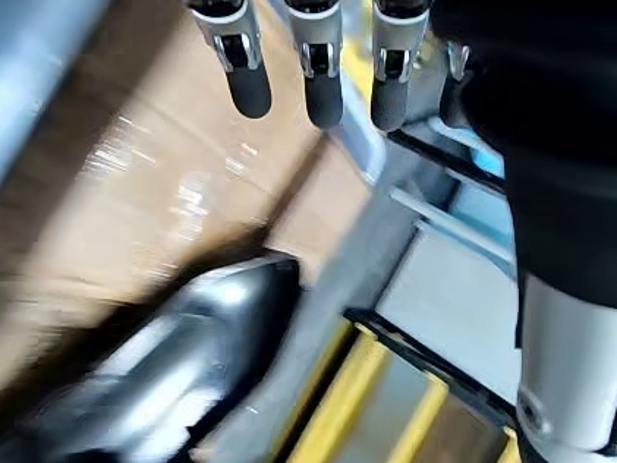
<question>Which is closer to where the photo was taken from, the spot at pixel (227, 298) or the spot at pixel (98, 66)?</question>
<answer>Should be the spot at pixel (98, 66).</answer>
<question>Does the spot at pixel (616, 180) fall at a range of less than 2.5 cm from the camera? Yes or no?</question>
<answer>no</answer>
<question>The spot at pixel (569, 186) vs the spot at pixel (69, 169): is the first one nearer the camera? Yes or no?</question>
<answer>yes</answer>
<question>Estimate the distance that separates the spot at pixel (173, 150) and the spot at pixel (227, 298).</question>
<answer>Just about 19.1 cm.</answer>
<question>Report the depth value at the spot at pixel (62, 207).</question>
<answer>27.7 cm, roughly.</answer>
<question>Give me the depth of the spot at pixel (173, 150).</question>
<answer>About 31.2 cm from the camera.</answer>
